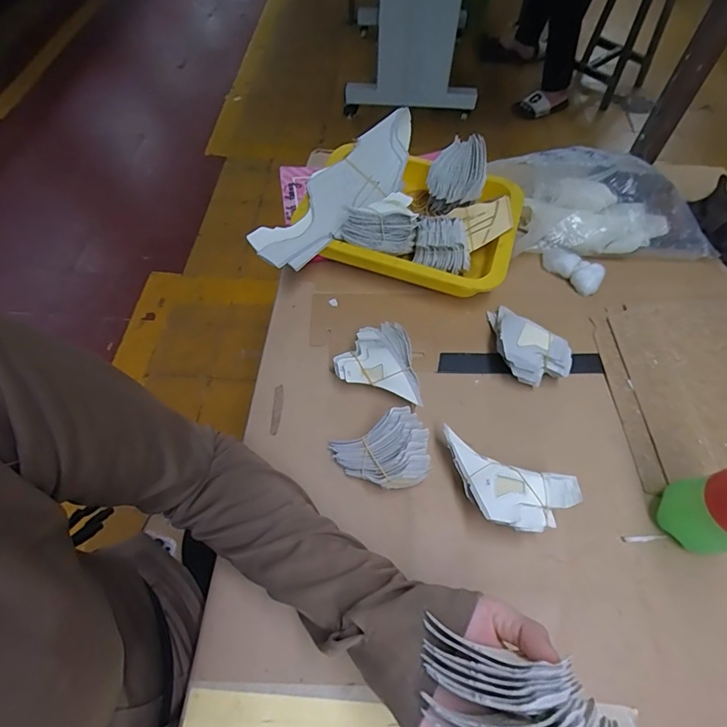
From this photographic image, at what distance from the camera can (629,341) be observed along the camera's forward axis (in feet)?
1.62

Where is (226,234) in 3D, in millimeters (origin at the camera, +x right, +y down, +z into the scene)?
(-464, -436, 1498)

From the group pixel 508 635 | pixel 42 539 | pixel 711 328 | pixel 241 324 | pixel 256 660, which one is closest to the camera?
pixel 42 539

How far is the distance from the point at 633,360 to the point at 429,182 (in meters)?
0.31

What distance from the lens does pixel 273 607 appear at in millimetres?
376

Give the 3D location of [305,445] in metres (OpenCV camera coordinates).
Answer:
(-0.058, 0.081, 0.440)

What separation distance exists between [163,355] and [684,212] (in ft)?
3.97

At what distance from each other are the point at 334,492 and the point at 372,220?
29.1 cm

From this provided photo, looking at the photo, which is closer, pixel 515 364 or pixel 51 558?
pixel 51 558

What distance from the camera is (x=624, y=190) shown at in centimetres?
51.4

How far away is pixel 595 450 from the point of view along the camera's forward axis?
17.21 inches

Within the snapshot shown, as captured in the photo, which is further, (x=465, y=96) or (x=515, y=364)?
(x=465, y=96)

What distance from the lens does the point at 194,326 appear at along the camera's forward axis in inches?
52.67

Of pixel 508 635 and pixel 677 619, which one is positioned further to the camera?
pixel 677 619

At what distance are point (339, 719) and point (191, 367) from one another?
1.06 meters

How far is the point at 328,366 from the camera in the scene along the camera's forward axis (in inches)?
19.13

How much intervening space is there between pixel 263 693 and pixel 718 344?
559mm

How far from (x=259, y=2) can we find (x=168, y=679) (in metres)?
2.64

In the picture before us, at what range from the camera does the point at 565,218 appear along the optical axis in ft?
1.73

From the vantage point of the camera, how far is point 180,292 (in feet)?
4.61

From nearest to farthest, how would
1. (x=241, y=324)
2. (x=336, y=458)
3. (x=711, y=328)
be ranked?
(x=336, y=458) → (x=711, y=328) → (x=241, y=324)

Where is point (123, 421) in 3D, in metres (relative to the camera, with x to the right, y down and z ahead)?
(-0.141, 0.034, 0.261)

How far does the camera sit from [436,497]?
0.41 metres
